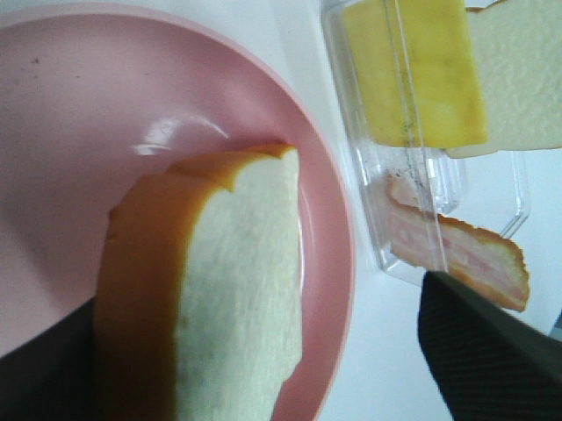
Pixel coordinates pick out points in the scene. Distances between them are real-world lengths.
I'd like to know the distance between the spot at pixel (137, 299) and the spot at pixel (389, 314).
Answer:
Somewhere around 26cm.
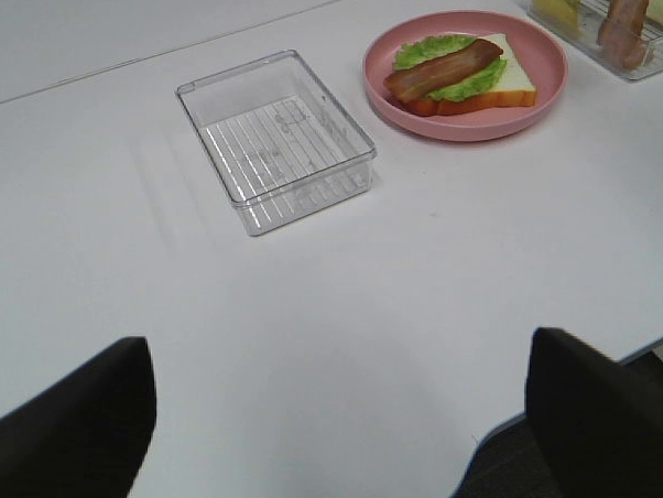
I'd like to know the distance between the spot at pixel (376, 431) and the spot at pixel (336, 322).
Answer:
Somewhere around 9cm.
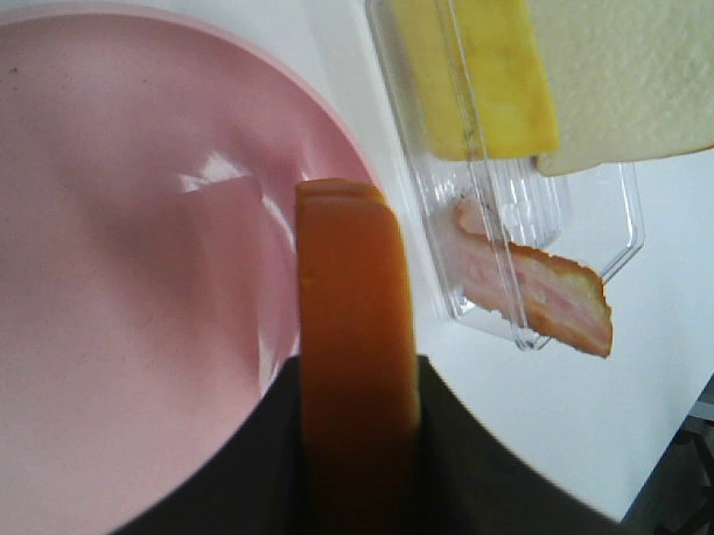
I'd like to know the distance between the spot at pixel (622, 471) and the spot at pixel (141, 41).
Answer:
Somewhere around 47cm.
